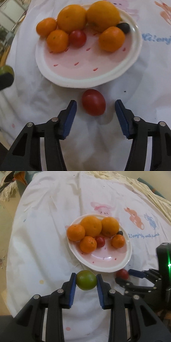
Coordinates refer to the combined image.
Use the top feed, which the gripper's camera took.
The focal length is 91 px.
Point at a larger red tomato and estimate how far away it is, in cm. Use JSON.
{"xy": [93, 102], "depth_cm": 11.4}
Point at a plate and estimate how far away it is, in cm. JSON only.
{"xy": [73, 81], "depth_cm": 12.4}
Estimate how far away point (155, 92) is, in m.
0.111
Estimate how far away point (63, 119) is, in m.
0.080
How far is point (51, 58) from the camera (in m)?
0.156
